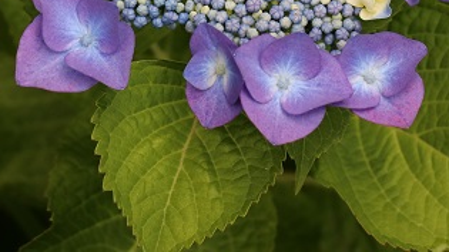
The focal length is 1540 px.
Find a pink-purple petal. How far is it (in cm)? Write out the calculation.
Pixel: (280, 120)
Edges: (244, 110), (314, 130)
Span in pixels = √((314 − 244)² + (130 − 110)²) = 73 px
Real span ≈ 2.2 cm
Depth = focal length × real span / span in pixels = 1540 × 2.2 / 73 = 46.4 cm
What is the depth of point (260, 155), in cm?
49.7
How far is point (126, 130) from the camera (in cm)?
49.2
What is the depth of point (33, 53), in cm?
47.6
